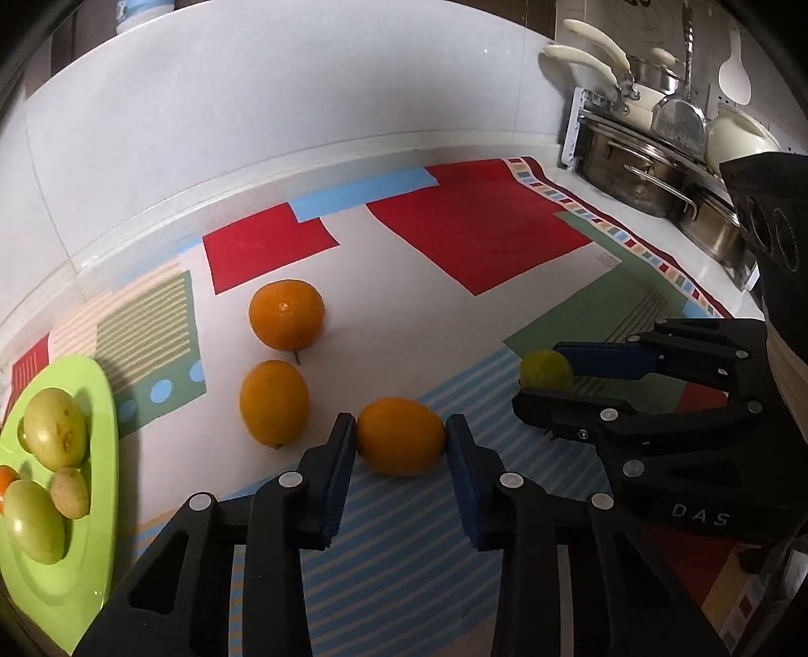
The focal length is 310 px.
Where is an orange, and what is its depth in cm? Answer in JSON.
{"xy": [401, 435], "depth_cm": 10.5}
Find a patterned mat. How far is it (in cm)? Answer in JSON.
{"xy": [480, 227], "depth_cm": 25.0}
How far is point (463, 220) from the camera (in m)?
0.26
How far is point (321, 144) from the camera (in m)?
0.26
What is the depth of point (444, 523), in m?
0.11
